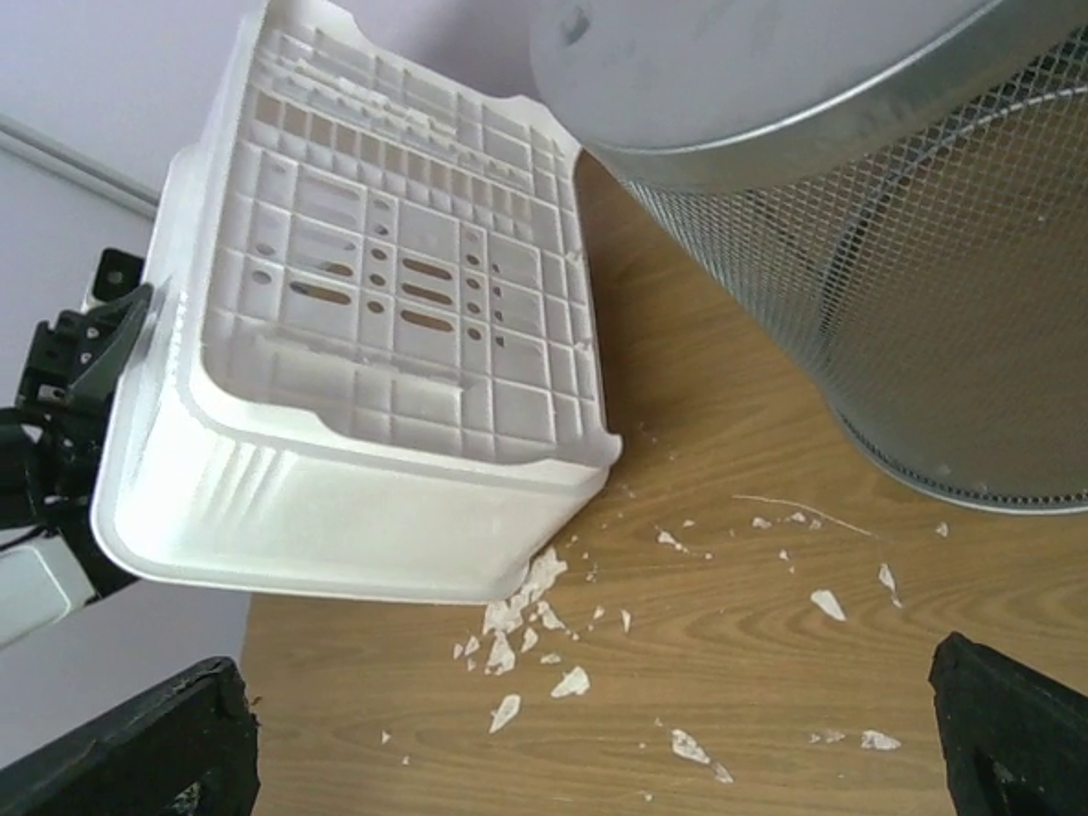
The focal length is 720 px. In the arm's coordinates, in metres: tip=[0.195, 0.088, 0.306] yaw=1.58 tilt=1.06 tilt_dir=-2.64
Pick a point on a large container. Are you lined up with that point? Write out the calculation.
Large container: at (361, 408)
Spot straight below the gripper: (1047, 734)
Offset right in the picture ~ -0.218 m
Offset up in the picture ~ 0.148 m
Picture right, in the arm's axes = (cos(yaw), sin(yaw)) = (cos(1.58), sin(1.58)) = (-0.009, 1.000)
Picture up, in the arm's axes = (-sin(yaw), cos(yaw)) = (-1.000, -0.009)
Move = offset right * picture right + offset up * picture up = -0.218 * (-0.009, 1.000) + 0.148 * (-1.000, -0.009) = (-0.146, -0.219) m
New position = tip + move = (0.195, 0.088) + (-0.146, -0.219) = (0.049, -0.131) m
Length of the move = sqrt((-0.146)**2 + (-0.219)**2) = 0.263 m
Lined up (within 0.02 m)? 0.263 >= 0.02, so no
